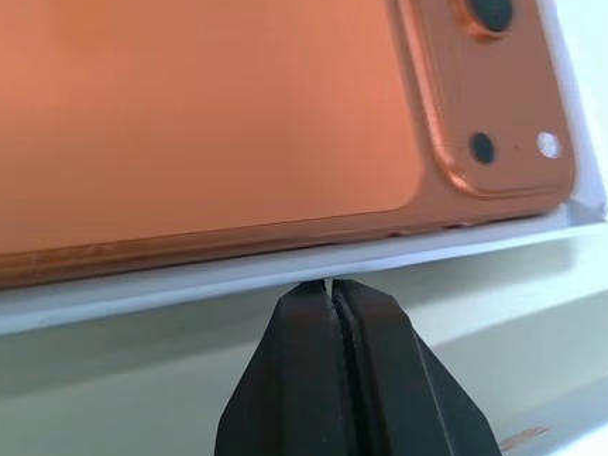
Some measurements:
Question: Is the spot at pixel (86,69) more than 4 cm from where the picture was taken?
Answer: Yep

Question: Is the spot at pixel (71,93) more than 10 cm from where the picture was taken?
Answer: Nope

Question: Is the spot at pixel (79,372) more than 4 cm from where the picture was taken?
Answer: Yep

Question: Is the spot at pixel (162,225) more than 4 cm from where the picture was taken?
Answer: Yep

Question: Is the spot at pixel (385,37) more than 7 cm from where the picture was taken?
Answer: Yep

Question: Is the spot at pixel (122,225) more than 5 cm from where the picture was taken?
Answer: Yep

